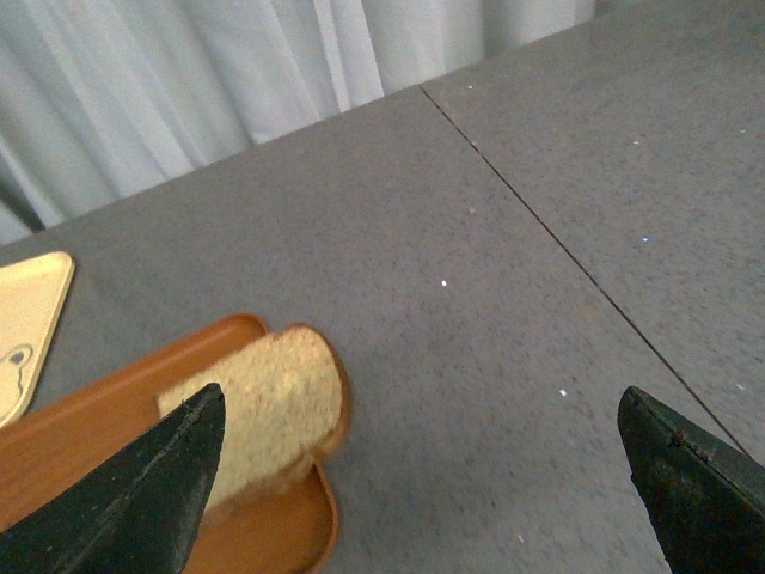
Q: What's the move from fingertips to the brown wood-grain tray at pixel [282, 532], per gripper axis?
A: Reaching the brown wood-grain tray at pixel [282, 532] means the fingers travel 72 mm left, 212 mm down and 107 mm forward.
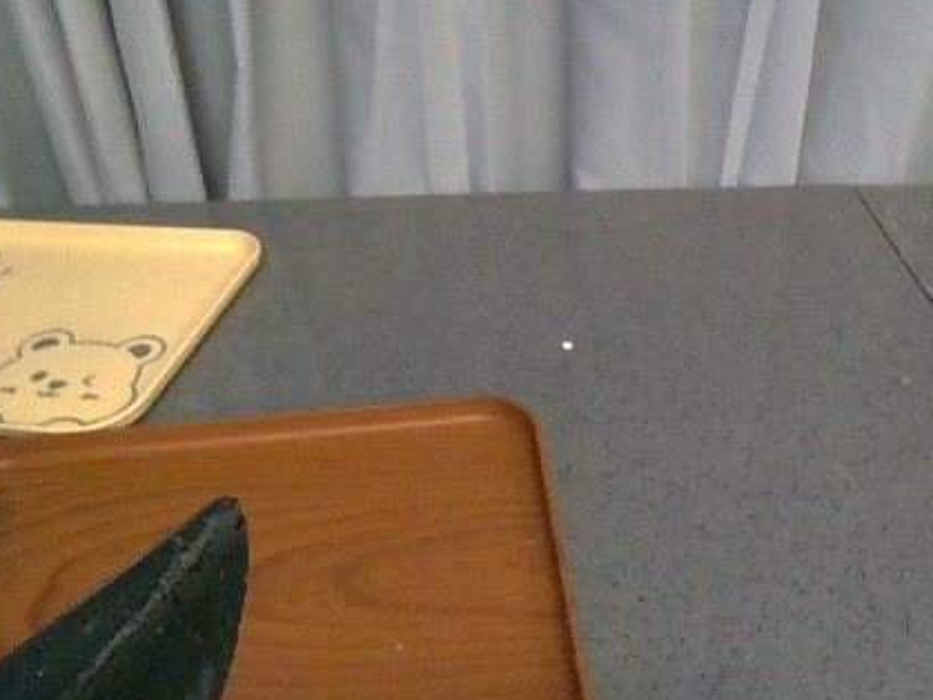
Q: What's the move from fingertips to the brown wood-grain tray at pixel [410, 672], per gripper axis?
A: Reaching the brown wood-grain tray at pixel [410, 672] means the fingers travel 61 mm left, 225 mm down and 160 mm forward.
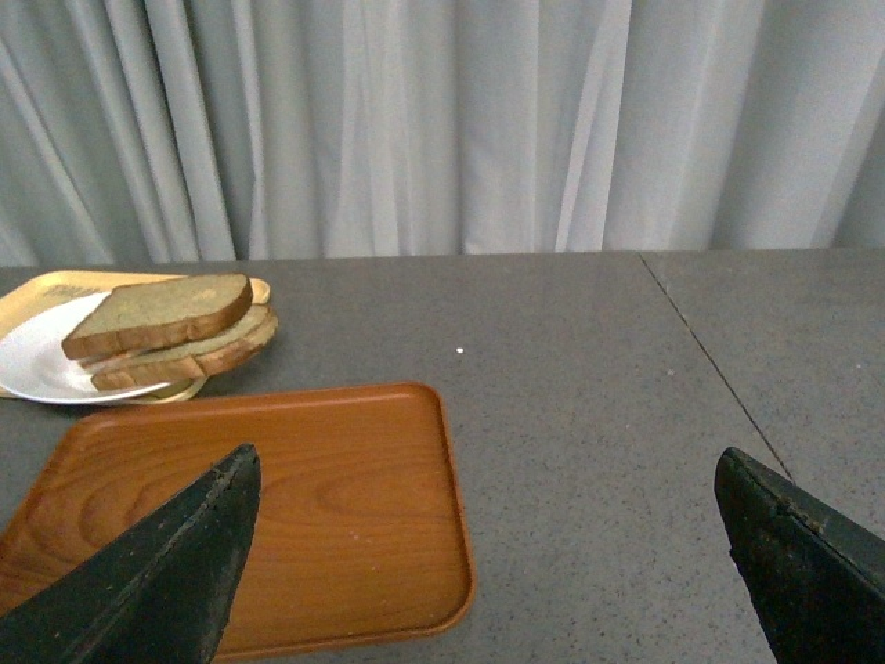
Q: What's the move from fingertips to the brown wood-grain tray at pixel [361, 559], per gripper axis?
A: Reaching the brown wood-grain tray at pixel [361, 559] means the fingers travel 60 mm left, 225 mm down and 155 mm forward.
